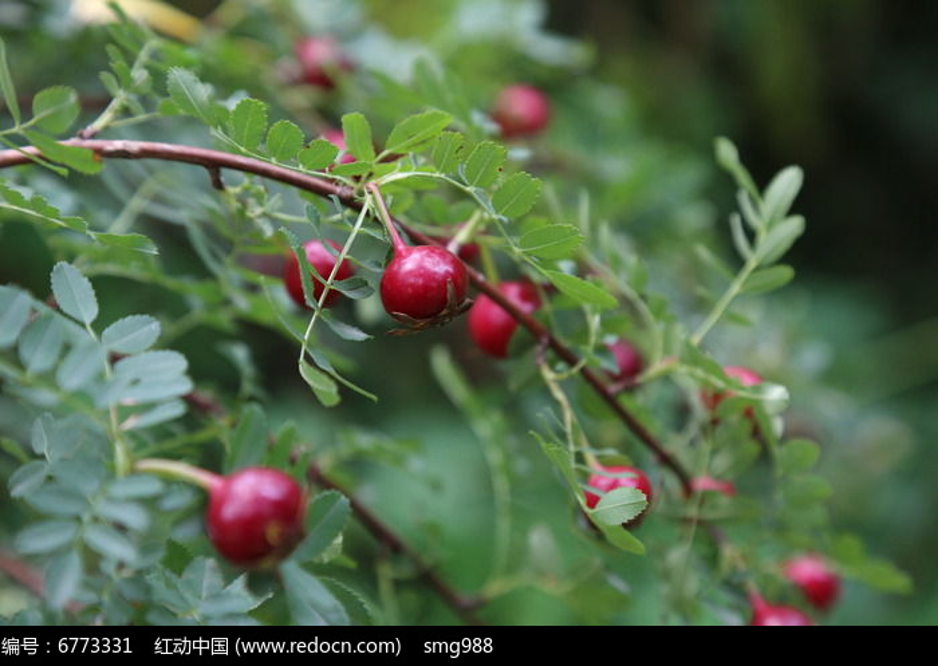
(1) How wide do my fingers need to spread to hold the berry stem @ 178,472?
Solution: The berry stem @ 178,472: about 0.2 centimetres.
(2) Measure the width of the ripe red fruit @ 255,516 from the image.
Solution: Maybe 1.3 centimetres.
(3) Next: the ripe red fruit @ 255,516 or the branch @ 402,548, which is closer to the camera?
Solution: The ripe red fruit, I think.
